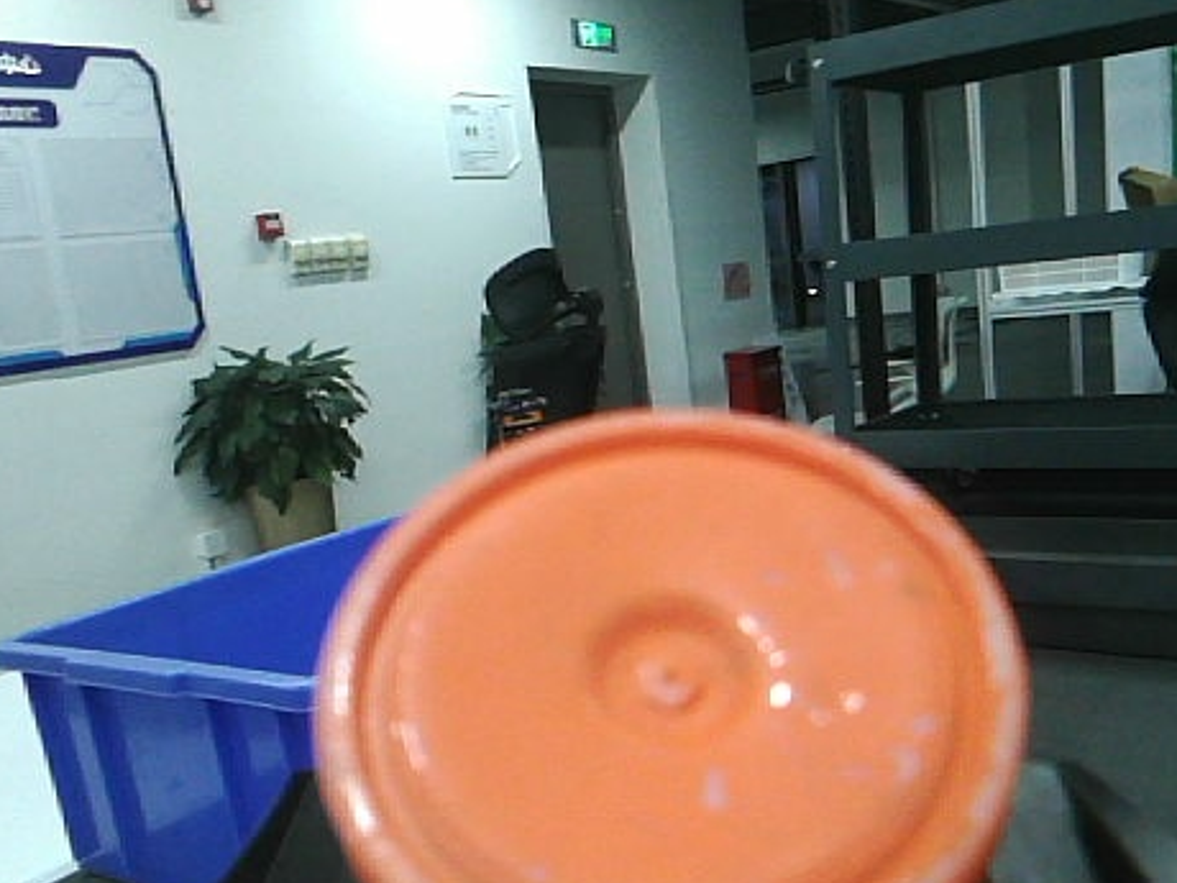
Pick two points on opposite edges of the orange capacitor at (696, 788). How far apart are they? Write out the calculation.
Real size: about 4.5 cm
Opposite edges: (323, 788), (1011, 788)
Size in the image = 1011 - 323 = 688 px
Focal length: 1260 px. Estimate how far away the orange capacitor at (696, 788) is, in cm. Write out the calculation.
Depth = focal length * real size / size in the image = 1260 * 4.5 / 688 = 8.2 cm
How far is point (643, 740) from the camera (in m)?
0.08
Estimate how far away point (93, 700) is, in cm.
83.8
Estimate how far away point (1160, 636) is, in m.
1.06
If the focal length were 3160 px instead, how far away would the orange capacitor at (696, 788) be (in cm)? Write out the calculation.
Depth = focal length * real size / size in the image = 3160 * 4.5 / 688 = 20.7 cm
